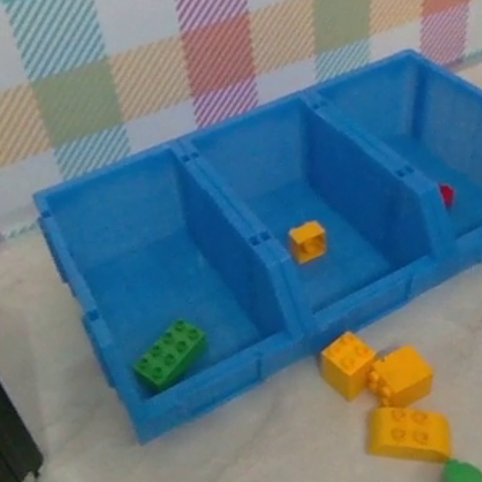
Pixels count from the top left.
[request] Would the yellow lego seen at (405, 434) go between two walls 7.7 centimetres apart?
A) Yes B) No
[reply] A) Yes
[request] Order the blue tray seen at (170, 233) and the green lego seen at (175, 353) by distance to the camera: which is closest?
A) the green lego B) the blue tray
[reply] A) the green lego
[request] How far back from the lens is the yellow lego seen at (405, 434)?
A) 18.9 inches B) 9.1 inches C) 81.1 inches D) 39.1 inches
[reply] A) 18.9 inches
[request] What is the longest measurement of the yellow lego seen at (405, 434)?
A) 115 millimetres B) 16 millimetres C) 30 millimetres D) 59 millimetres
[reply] D) 59 millimetres
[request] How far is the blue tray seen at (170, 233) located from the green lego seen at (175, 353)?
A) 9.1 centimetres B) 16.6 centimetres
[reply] B) 16.6 centimetres
